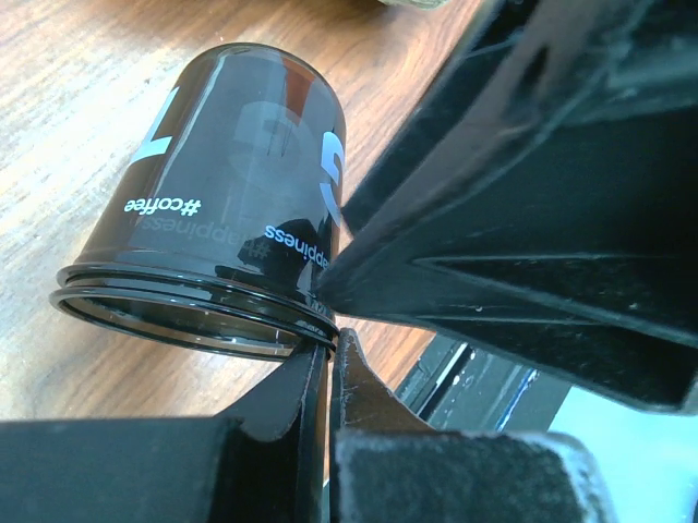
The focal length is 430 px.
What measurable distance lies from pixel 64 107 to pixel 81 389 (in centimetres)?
13.4

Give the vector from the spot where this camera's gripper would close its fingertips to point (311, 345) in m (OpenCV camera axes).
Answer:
(-0.004, -0.001, -0.028)

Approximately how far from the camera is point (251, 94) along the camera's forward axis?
0.438 ft

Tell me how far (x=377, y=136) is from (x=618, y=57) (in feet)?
0.85

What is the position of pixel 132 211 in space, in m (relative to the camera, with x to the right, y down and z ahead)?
(-0.060, -0.014, 0.112)

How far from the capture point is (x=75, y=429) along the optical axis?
33 mm

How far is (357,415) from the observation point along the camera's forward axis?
7.6 centimetres

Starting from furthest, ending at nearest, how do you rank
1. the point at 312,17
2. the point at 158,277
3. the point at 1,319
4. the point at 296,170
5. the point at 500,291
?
the point at 312,17 > the point at 1,319 > the point at 296,170 > the point at 158,277 > the point at 500,291

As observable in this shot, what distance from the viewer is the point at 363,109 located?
0.28 metres

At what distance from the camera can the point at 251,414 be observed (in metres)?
0.08

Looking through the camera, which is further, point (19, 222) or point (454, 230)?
point (19, 222)

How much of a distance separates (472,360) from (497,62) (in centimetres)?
27.7

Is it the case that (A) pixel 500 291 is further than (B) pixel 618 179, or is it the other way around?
(A) pixel 500 291

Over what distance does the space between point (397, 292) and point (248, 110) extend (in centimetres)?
7.6

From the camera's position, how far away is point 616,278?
2.68 inches

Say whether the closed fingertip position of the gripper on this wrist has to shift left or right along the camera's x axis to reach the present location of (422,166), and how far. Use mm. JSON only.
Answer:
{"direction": "right", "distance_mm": 20}

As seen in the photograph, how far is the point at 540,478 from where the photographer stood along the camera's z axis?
31 millimetres

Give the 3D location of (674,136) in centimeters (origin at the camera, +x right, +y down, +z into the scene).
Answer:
(3.8, -1.5, 5.0)

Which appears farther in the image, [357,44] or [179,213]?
[357,44]

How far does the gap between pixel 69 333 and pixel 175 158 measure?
0.432 feet

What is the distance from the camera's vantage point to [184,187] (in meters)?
0.11

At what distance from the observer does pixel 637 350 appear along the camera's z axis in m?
0.08

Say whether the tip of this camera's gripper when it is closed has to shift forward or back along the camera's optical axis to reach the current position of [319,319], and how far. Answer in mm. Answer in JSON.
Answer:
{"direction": "back", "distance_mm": 29}

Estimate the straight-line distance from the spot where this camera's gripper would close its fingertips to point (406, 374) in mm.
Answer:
164

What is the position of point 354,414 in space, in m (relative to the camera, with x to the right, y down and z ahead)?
(0.000, 0.027, 0.076)

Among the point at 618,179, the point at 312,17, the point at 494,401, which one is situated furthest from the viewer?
the point at 494,401

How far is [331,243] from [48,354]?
154mm
